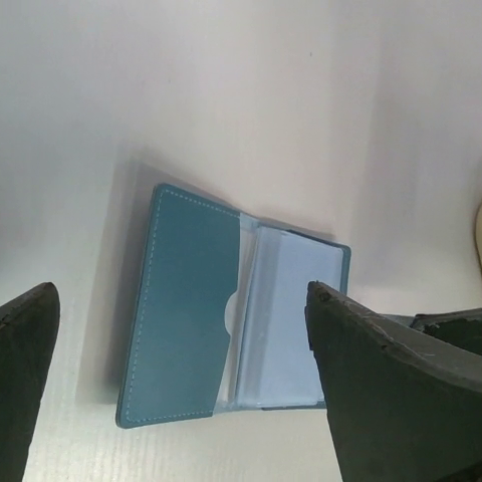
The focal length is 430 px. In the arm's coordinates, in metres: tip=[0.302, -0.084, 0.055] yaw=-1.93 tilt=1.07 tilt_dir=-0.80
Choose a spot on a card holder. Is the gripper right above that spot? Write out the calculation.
Card holder: pixel (190, 301)
Spot straight below the gripper: (112, 287)
Gap right in the image ~ 0.034 m
Gap up in the image ~ -0.008 m
Image right, in the arm's axes = (cos(yaw), sin(yaw)) = (cos(-1.93), sin(-1.93)) = (-0.352, -0.936)
Image up, in the arm's axes = (-sin(yaw), cos(yaw)) = (0.936, -0.352)
Move = gap right * image right + gap up * image up = 0.034 * (-0.352, -0.936) + (-0.008) * (0.936, -0.352) = (-0.019, -0.029) m
Goal = tip + move = (0.302, -0.084) + (-0.019, -0.029) = (0.283, -0.113) m
Length of the move = sqrt((-0.019)**2 + (-0.029)**2) = 0.035 m
Lined up (within 0.02 m)? 0.035 >= 0.02, so no
